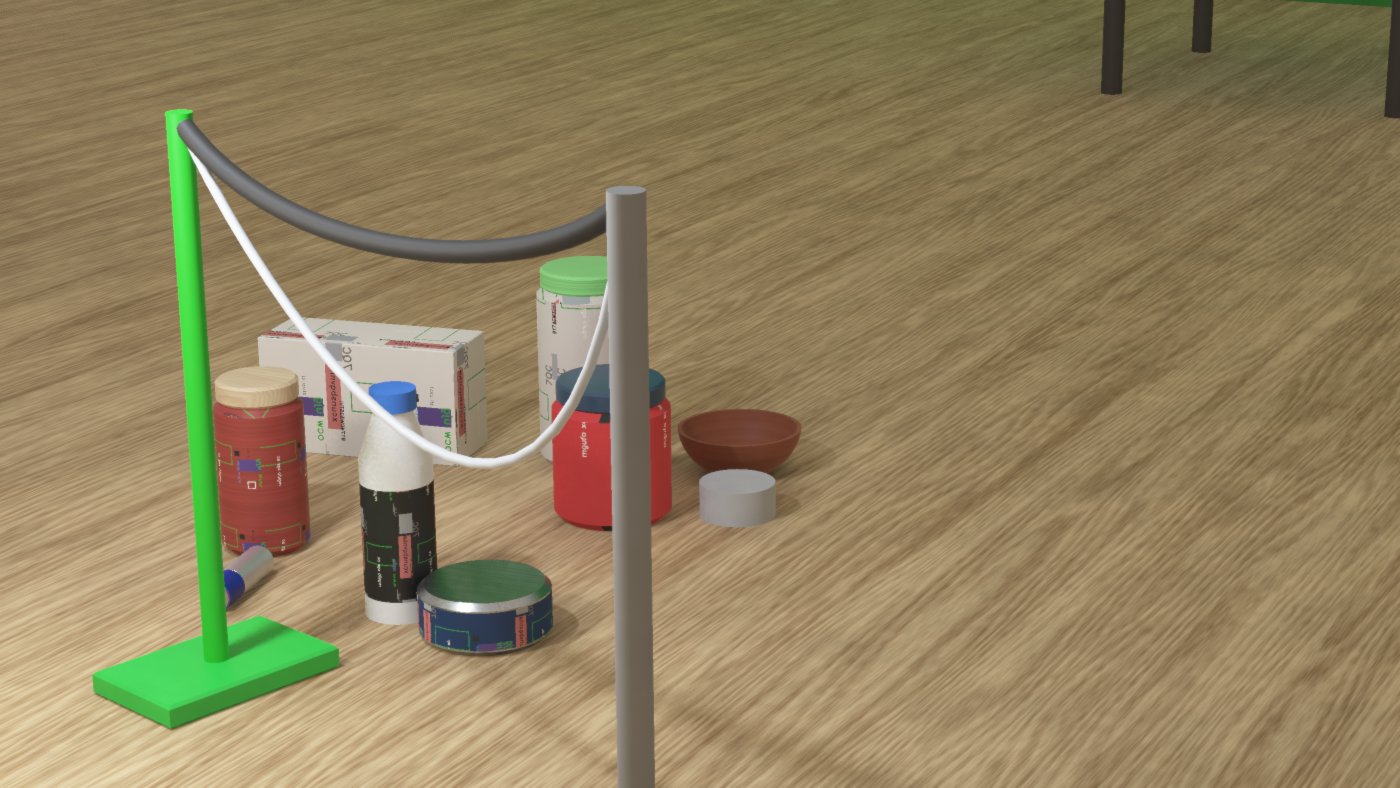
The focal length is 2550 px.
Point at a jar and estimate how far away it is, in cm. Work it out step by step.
Pixel: (261, 460)
Endpoints: (255, 367), (266, 548)
Span in the image = √((266 - 255)² + (548 - 367)²) = 181 px
Real span ≈ 12.3 cm
Depth = focal length × real span / span in the image = 2550 × 12.3 / 181 = 173.3 cm
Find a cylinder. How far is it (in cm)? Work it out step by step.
Pixel: (737, 498)
Endpoints: (699, 498), (774, 498)
Span in the image = 774 - 699 = 75 px
Real span ≈ 5.3 cm
Depth = focal length × real span / span in the image = 2550 × 5.3 / 75 = 180.2 cm
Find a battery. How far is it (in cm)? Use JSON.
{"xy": [246, 572], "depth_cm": 167.6}
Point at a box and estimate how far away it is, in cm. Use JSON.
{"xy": [384, 358], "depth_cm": 192.6}
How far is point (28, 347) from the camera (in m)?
2.264
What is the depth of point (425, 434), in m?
1.934
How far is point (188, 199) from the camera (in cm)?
145.3
